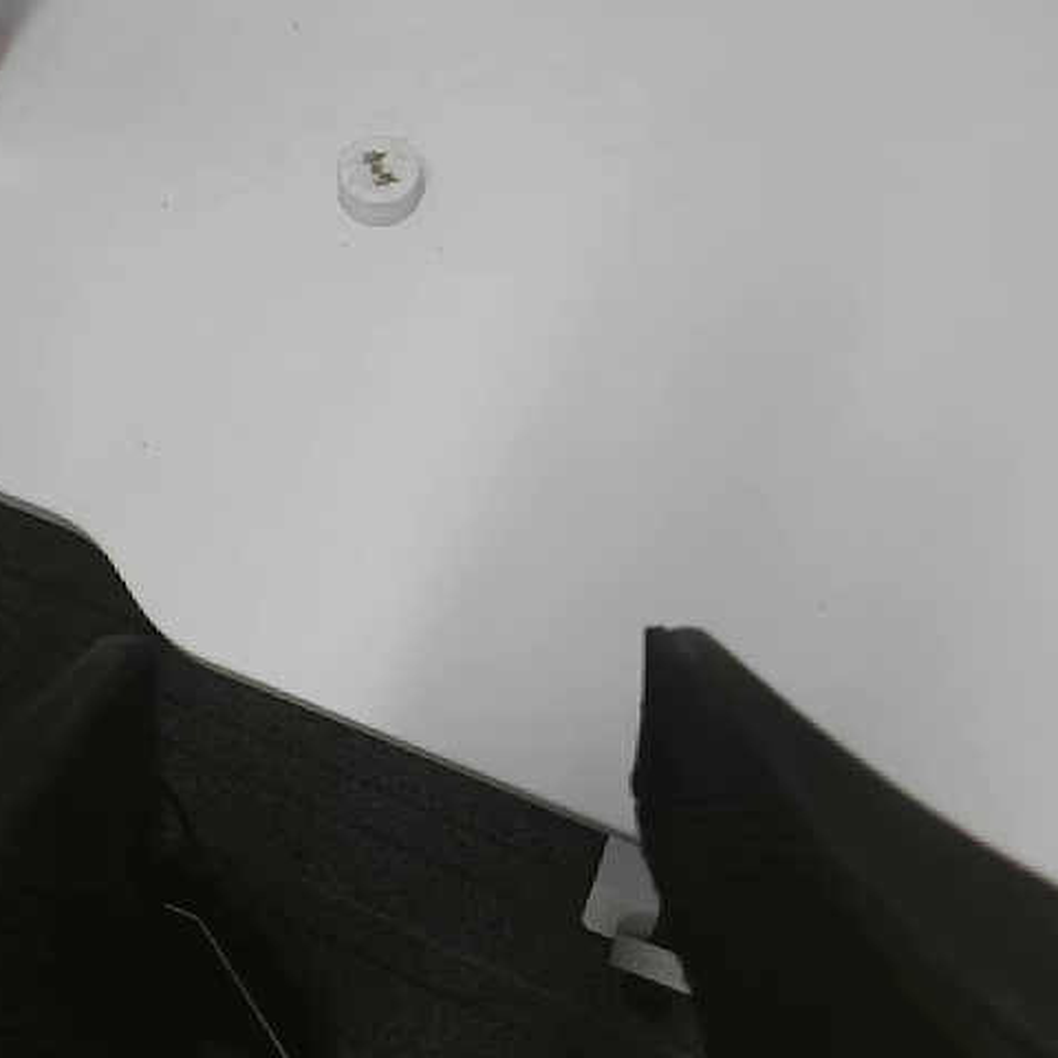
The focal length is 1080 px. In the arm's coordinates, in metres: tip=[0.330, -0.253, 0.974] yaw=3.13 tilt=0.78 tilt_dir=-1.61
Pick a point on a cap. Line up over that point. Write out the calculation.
Cap: pixel (380, 179)
Spot straight below the gripper: (352, 867)
Offset right in the picture: about 0.004 m
Offset up in the picture: about 0.210 m
Picture right, in the arm's axes = (cos(yaw), sin(yaw)) = (cos(3.13), sin(3.13)) = (-1.000, 0.012)
Picture up, in the arm's axes = (-sin(yaw), cos(yaw)) = (-0.012, -1.000)
Move = offset right * picture right + offset up * picture up = 0.004 * (-1.000, 0.012) + 0.210 * (-0.012, -1.000) = (-0.007, -0.210) m
Target = tip + move = (0.330, -0.253) + (-0.007, -0.210) = (0.323, -0.463) m
Distance to move = sqrt((-0.007)^2 + (-0.210)^2) = 0.210 m
Already lined up (within 0.02 m)? 0.210 >= 0.02, so no
